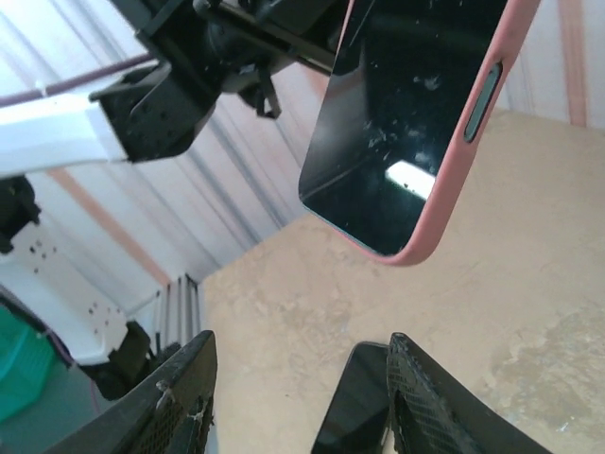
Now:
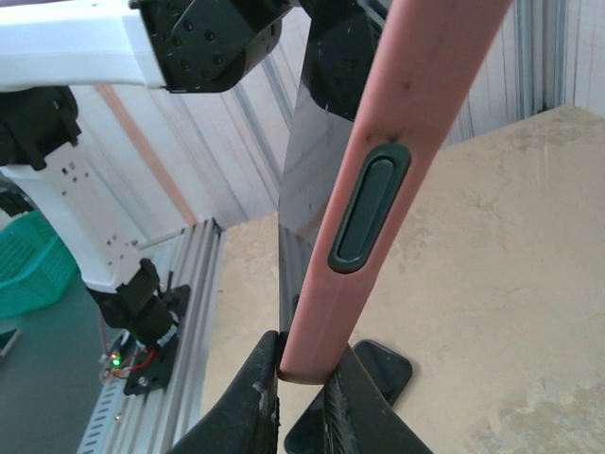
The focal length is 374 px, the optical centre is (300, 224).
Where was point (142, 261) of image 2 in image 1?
[128, 324]
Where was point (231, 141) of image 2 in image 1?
[189, 196]
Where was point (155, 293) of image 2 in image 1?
[147, 356]
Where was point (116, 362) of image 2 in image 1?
hidden
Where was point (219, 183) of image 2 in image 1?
[186, 239]
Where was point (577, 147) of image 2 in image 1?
[492, 136]
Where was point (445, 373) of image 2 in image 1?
[437, 350]
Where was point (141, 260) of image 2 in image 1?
[127, 323]
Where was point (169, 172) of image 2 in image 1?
[134, 238]
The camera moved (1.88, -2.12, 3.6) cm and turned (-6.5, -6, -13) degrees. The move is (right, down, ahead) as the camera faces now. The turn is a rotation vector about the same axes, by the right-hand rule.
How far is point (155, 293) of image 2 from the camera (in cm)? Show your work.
In image 1: (147, 356)
Lens distortion: small
With the camera's turn undone = (147, 356) rotated by (6.5, 6, 13) degrees = (175, 276)
Parallax in x = 175 - 155 = 20 px
Pixels from centre = 175 - 300 = -125 px
Depth = (focal length × move right - pixels from centre × move ahead) / parallax = (374 × 1.88 - (-125) × 3.6) / 20 = (703.12 - (-450)) / 20 = 1153.12 / 20 = 57.7 cm
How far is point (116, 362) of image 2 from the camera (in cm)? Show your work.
In image 1: hidden, so can't triangulate
Estimated depth ≈ 57.7 cm
